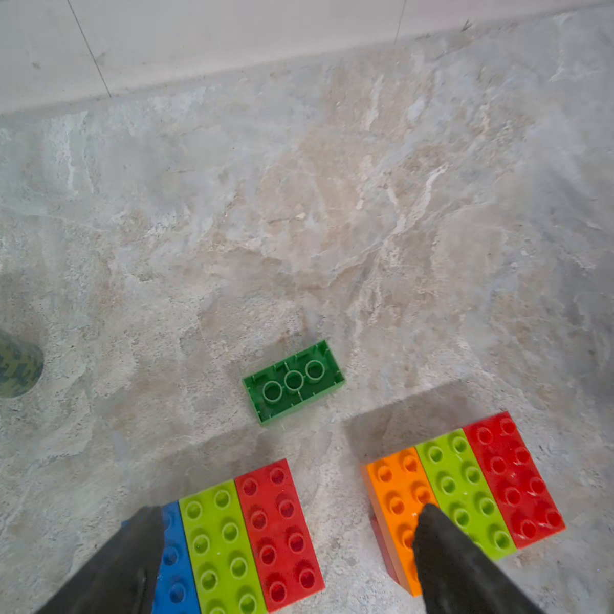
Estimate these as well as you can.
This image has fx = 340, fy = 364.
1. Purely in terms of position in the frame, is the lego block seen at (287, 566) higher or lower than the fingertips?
Lower
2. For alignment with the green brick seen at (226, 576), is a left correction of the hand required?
Yes
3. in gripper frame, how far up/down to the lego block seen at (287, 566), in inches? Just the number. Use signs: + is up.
-3.8
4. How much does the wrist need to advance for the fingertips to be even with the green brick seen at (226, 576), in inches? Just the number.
1.5
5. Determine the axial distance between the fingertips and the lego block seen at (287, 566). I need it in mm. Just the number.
42
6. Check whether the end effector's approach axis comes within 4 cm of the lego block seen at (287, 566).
No
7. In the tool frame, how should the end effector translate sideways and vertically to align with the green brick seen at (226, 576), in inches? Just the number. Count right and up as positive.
-1.3, -3.9
